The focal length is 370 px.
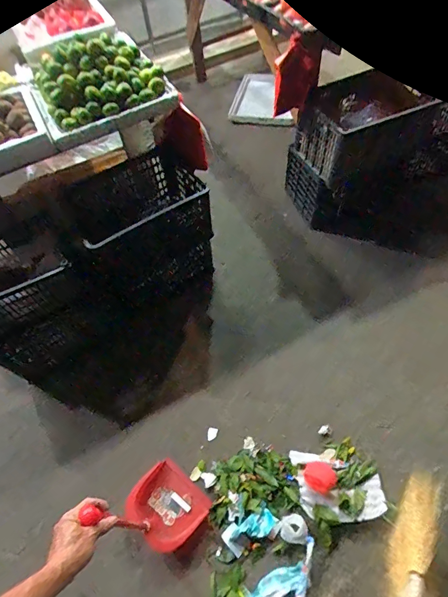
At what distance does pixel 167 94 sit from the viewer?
1.186m

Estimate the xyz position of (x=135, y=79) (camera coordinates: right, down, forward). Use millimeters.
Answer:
(-286, -704, 1177)

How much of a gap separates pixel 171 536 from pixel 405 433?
92.8cm

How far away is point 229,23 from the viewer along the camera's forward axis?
2.382 meters

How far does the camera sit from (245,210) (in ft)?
7.036

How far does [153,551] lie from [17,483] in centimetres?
57.6

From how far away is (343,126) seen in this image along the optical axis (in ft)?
4.929

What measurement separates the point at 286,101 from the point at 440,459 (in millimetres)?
1501

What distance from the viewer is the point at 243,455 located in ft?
4.472

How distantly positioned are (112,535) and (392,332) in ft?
4.425

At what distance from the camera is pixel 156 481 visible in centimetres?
132.4

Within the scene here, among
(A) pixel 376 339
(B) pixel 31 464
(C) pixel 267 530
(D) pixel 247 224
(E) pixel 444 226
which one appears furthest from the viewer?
(D) pixel 247 224

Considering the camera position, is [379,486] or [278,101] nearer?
[379,486]

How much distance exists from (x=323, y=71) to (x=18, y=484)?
2135 millimetres

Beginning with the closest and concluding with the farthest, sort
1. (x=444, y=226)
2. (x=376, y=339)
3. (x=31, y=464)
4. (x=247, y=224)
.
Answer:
(x=31, y=464) < (x=376, y=339) < (x=444, y=226) < (x=247, y=224)

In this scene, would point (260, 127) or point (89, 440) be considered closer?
point (89, 440)

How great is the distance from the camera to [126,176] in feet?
4.940

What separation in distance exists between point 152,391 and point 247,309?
54.7cm

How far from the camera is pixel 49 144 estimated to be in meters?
1.153

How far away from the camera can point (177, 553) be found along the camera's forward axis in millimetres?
1221

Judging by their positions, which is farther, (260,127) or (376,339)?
(260,127)

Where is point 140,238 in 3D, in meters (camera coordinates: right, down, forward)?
(-0.300, -0.216, 1.316)

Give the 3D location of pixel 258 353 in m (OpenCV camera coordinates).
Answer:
(0.151, 0.238, 1.582)
